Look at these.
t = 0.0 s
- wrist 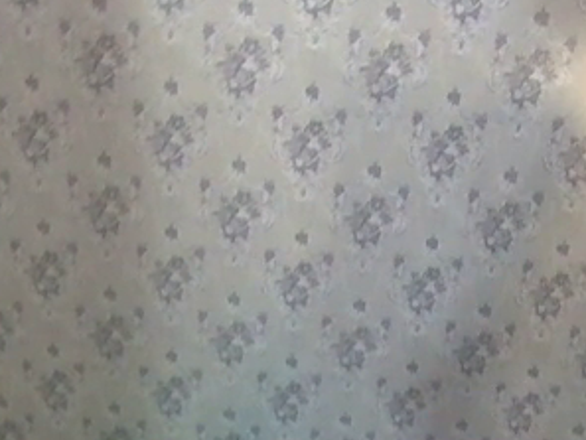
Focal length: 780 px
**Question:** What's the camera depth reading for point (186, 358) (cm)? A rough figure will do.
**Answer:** 74 centimeters

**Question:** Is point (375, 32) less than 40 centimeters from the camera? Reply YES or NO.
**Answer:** NO

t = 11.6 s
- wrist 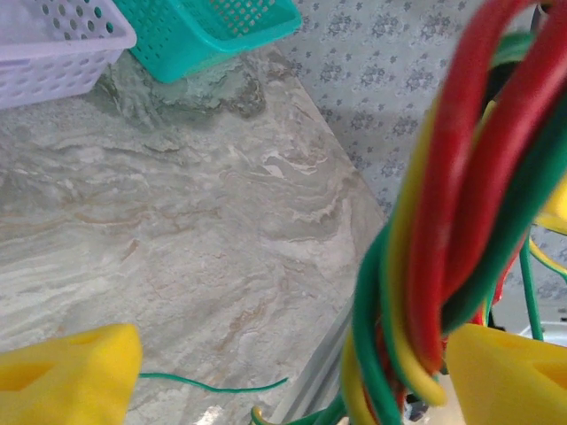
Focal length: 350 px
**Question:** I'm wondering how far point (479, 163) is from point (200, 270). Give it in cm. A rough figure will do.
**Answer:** 30 centimeters

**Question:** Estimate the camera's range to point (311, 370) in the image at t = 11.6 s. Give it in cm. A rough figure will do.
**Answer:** 37 centimeters

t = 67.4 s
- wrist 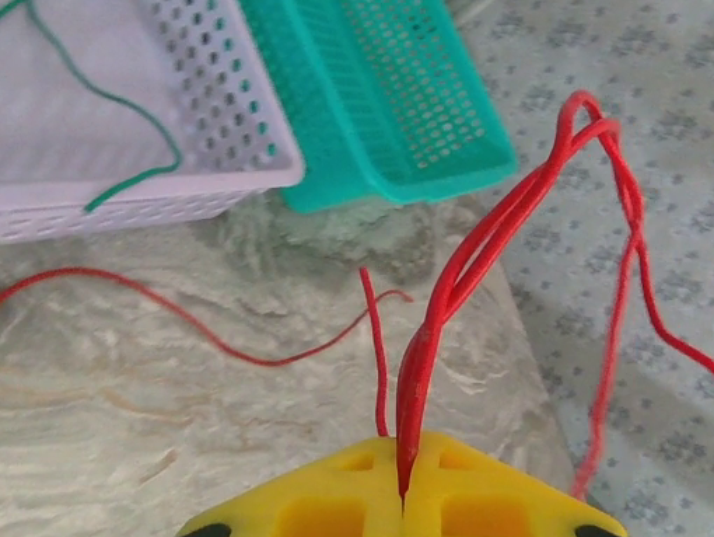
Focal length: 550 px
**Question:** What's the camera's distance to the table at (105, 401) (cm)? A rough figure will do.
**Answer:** 28 centimeters

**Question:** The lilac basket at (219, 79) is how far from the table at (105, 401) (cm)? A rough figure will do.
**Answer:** 20 centimeters

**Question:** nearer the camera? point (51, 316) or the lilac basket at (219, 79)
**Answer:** point (51, 316)

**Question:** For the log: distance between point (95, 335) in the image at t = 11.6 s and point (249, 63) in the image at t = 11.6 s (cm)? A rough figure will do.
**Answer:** 54 centimeters

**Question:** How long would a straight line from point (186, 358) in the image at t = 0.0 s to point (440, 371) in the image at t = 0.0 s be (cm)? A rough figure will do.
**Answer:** 25 centimeters

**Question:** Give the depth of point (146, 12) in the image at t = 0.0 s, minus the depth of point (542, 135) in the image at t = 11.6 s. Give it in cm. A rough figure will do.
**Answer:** 56 centimeters

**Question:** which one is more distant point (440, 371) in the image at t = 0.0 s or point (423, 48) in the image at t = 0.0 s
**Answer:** point (440, 371) in the image at t = 0.0 s

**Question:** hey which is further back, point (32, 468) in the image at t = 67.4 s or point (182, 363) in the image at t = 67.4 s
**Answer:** point (182, 363) in the image at t = 67.4 s

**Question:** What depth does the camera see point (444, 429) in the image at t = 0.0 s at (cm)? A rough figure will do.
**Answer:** 78 centimeters

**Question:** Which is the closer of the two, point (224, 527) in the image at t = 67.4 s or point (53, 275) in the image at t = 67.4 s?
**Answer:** point (224, 527) in the image at t = 67.4 s

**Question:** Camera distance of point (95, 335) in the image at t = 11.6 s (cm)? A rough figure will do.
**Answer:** 8 centimeters

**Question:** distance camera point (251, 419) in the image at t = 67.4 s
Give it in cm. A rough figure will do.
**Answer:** 34 centimeters

